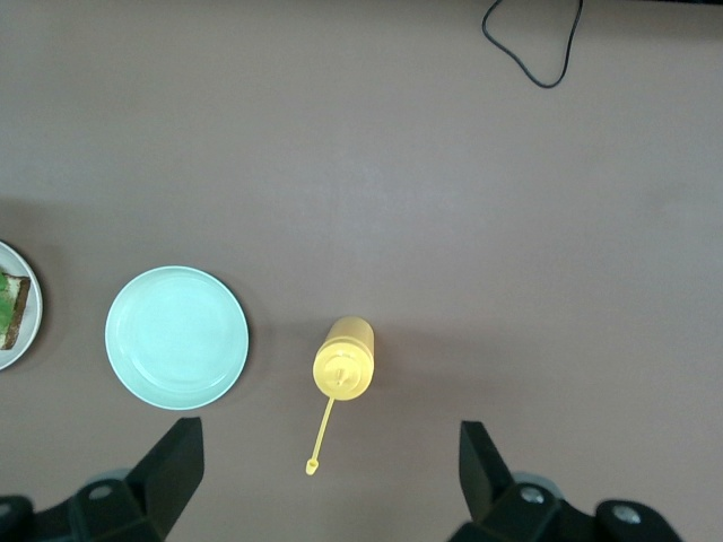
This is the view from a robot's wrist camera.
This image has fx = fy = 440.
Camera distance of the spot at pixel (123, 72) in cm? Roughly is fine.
60 cm

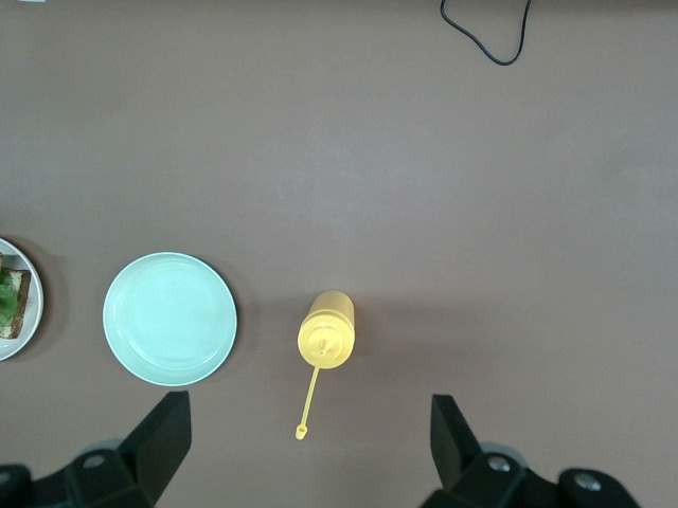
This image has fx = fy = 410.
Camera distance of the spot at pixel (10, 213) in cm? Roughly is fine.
62 cm

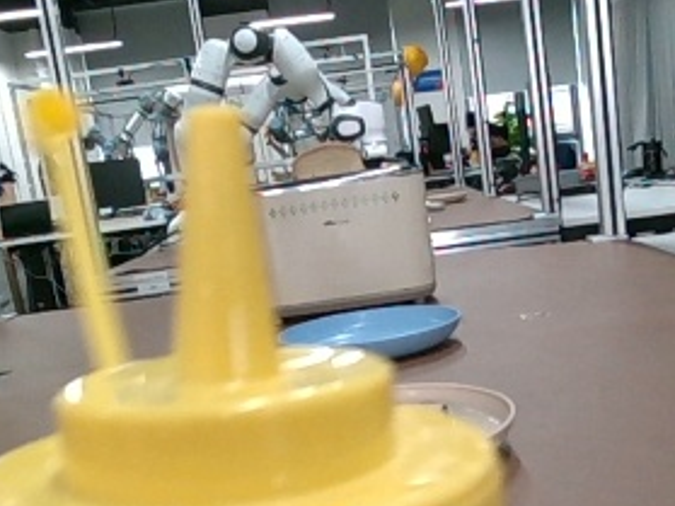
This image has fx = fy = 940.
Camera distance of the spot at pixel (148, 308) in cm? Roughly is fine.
158 cm

